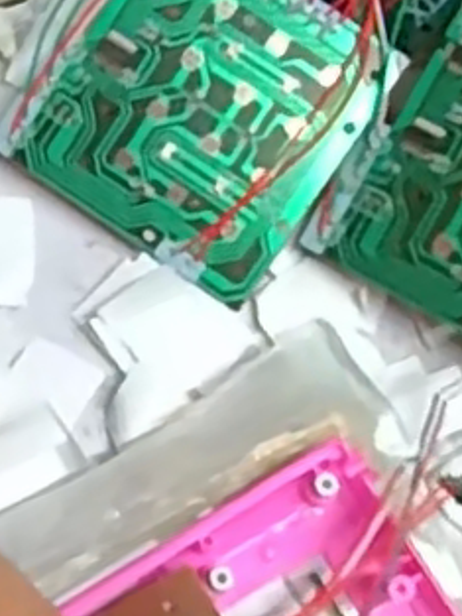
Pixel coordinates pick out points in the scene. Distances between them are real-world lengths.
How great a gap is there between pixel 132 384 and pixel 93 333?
1.6cm

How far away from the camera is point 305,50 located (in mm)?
286

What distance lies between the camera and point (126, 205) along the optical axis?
0.289 m

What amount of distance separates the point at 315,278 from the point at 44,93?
0.081 metres

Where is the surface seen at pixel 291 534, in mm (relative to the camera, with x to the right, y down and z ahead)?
(12, 47, 250)

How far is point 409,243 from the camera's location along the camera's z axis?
0.286 meters

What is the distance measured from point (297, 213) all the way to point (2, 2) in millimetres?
96

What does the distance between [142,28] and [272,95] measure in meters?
0.035

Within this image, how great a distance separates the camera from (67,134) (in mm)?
287

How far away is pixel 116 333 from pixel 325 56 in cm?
8.3

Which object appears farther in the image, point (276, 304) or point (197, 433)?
point (276, 304)

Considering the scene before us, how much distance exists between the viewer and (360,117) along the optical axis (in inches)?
11.30

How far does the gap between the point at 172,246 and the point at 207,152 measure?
2.4 cm

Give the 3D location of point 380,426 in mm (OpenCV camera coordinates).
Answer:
(32, 26, 264)

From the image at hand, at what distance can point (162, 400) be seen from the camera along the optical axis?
0.278 metres

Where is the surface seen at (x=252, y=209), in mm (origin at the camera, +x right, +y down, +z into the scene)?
(5, -24, 287)

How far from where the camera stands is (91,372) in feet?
0.913

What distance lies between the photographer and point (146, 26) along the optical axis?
28.6cm

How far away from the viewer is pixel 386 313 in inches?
11.70

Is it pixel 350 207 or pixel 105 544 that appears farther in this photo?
pixel 350 207

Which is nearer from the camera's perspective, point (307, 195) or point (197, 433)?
point (197, 433)
